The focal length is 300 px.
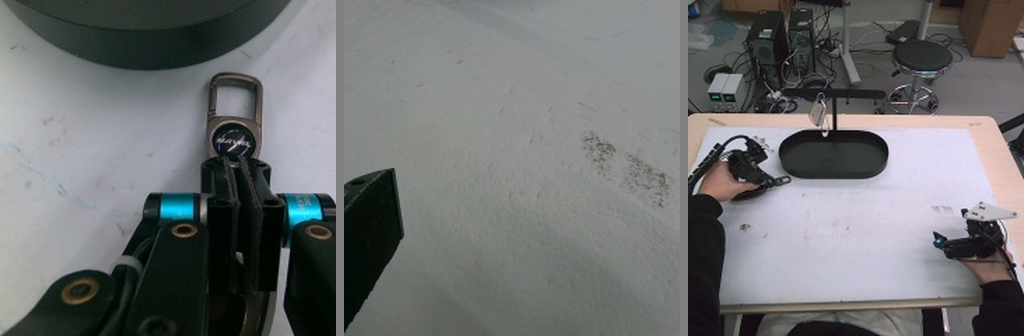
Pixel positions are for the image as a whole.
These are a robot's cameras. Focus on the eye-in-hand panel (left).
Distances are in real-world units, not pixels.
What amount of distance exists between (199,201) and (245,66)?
0.072m

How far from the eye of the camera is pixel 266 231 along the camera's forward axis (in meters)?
0.076

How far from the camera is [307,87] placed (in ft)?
0.406

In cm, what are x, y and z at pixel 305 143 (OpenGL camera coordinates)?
(5.8, 1.0, -12.1)

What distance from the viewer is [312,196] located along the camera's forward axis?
0.264 feet

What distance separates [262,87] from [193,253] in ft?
0.278

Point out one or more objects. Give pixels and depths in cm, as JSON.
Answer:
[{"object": "black oval tray", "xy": [145, 36], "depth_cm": 10.3}, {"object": "dark metal key clip", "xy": [231, 140], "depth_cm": 9.8}]

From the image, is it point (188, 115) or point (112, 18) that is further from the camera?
point (188, 115)

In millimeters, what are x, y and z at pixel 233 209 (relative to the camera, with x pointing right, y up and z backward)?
(17, -11, -78)

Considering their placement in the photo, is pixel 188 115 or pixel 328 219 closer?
pixel 328 219

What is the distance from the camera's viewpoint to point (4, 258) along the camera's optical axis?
124 mm

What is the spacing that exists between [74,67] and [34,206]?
0.059m

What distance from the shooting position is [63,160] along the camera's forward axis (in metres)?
0.127

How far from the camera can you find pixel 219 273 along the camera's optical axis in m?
0.081

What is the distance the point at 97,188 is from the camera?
0.125 meters

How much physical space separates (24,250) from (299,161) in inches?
4.49

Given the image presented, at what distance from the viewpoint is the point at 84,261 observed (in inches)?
4.78

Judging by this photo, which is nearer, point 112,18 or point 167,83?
point 112,18
